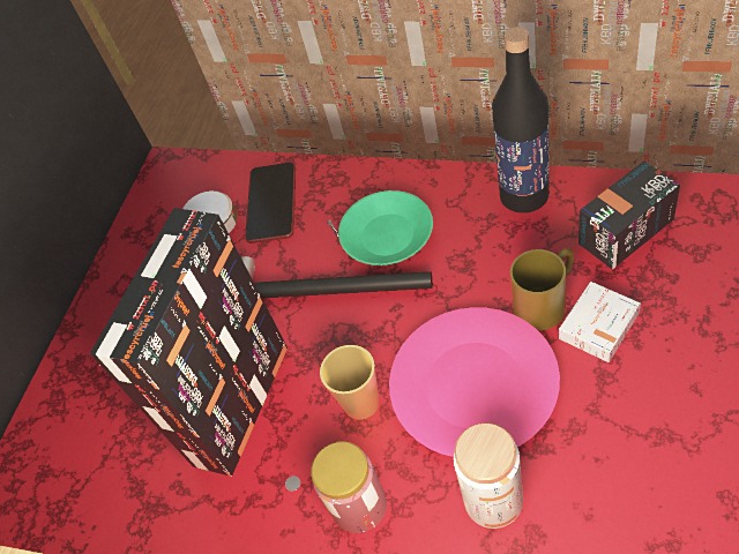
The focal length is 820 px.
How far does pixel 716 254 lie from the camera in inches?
44.18

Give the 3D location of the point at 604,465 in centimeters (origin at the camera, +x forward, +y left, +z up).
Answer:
(97.8, -28.5, -22.9)

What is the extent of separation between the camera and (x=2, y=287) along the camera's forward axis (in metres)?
1.16

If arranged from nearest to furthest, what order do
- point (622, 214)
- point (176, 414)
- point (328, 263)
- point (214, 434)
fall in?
point (176, 414)
point (214, 434)
point (622, 214)
point (328, 263)

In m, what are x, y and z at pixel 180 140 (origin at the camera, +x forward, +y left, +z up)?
(2.501, 0.571, 0.414)

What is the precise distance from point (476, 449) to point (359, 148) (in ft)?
3.21

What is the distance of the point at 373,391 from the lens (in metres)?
1.03

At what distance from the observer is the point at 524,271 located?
3.626 feet

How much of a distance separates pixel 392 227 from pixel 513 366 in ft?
1.00

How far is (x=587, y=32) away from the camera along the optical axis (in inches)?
53.20

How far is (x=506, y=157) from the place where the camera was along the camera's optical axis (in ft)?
3.76

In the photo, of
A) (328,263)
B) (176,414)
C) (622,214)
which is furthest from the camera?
(328,263)

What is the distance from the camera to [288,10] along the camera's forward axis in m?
1.47

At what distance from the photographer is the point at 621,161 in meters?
1.57

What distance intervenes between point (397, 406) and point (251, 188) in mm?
489

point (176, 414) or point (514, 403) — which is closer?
point (176, 414)

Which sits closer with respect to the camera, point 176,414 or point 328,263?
point 176,414

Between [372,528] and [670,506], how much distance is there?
0.35 m

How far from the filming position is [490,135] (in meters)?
1.60

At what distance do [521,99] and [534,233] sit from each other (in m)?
0.22

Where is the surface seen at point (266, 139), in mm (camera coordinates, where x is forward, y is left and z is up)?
(1767, 222, 297)

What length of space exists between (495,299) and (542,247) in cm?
11.2

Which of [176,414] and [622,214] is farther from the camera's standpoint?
[622,214]
